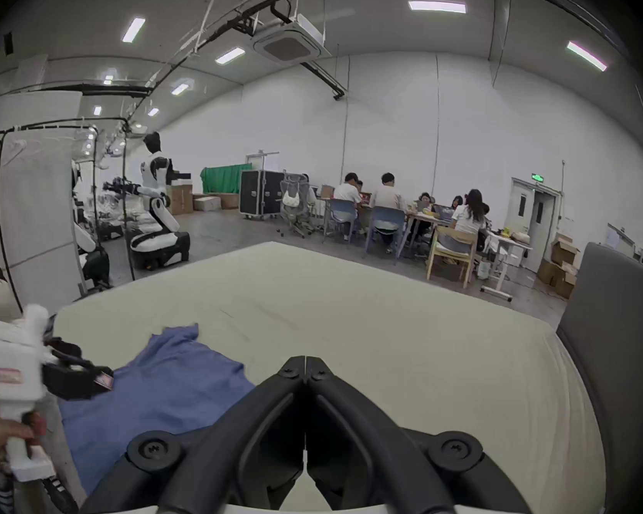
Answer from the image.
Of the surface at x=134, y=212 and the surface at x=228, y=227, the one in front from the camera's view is the surface at x=134, y=212.
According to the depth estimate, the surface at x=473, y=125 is 13.3 ft from the camera.
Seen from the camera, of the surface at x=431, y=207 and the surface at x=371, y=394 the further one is the surface at x=431, y=207.
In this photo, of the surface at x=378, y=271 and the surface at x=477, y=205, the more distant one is the surface at x=477, y=205.
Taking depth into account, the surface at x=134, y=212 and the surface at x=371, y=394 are 12.3 ft apart.
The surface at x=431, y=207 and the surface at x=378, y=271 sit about 10.2 ft from each other.
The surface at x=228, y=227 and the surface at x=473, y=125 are 21.3 ft apart.
